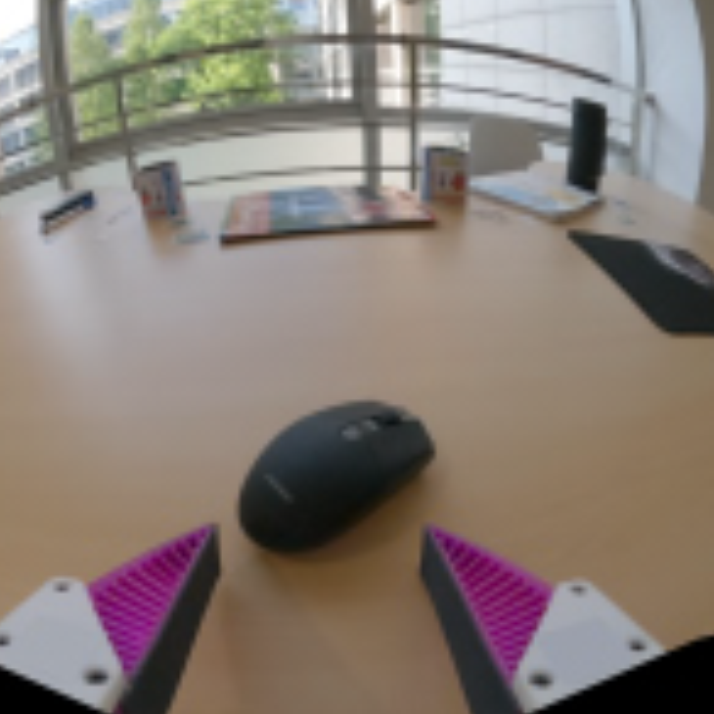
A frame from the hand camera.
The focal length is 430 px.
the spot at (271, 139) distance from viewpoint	1735 mm
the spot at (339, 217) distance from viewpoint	532 mm
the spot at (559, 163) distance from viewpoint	1000 mm
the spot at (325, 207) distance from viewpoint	565 mm
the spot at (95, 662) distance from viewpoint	58 mm
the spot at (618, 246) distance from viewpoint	514 mm
